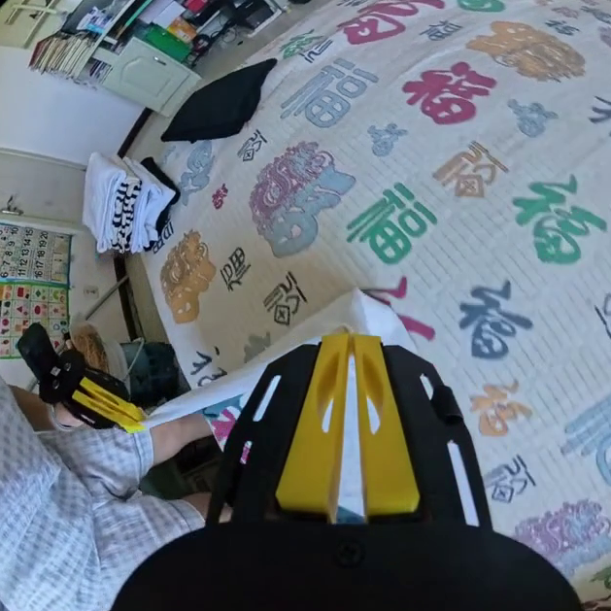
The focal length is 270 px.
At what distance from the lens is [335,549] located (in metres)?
0.039

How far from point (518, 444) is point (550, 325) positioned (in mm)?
132

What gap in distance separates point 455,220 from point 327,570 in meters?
0.316

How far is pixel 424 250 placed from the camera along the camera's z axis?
0.283m

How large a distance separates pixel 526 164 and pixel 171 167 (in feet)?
2.367

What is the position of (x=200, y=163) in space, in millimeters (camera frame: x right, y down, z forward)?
(-236, -310, 550)

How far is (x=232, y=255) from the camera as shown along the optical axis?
454mm

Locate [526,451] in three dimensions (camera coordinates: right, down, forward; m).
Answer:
(0.230, 0.150, 0.199)

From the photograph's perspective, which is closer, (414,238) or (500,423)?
(500,423)

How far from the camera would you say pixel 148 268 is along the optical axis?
2.013ft

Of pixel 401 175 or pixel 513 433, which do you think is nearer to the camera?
pixel 513 433

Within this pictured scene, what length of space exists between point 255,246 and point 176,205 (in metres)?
0.308

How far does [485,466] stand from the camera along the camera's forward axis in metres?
0.219

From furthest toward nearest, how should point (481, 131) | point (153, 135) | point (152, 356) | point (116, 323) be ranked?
point (116, 323), point (152, 356), point (153, 135), point (481, 131)

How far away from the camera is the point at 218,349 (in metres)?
0.462

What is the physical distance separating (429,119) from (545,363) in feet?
1.066

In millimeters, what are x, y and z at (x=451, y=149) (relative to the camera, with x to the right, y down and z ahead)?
(164, -196, 274)

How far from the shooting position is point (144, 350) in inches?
46.43

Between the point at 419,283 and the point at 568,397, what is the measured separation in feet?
0.682

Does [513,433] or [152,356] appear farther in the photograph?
[152,356]

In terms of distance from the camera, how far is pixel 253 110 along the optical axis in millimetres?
461

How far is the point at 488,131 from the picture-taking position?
0.249 meters

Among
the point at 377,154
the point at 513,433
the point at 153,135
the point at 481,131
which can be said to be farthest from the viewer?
the point at 153,135
